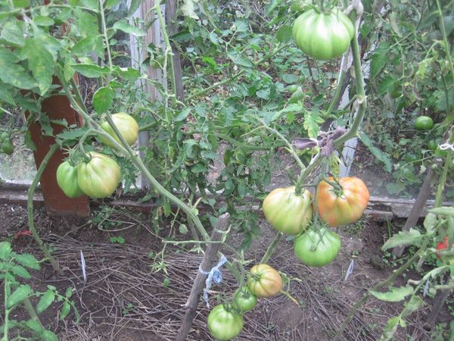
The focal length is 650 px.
Input: Determine whether the orange ripening tomato at (342, 201) is narrower than 20 cm. (Y/N)
Output: Y.
Input: In the real world, how long is the cluster of green tomato at (97, 164)?
Output: 18 cm.
Input: Can you tell whether the large green tomato at (323, 33) is broader than 20 cm? (Y/N)
Output: N.
Input: Pick the farther one: the green vine stem at (31, 208) or the orange ripening tomato at (342, 201).
Output: The green vine stem.
Input: From the camera, how far is the large green tomato at (323, 33)?
Output: 88 cm.
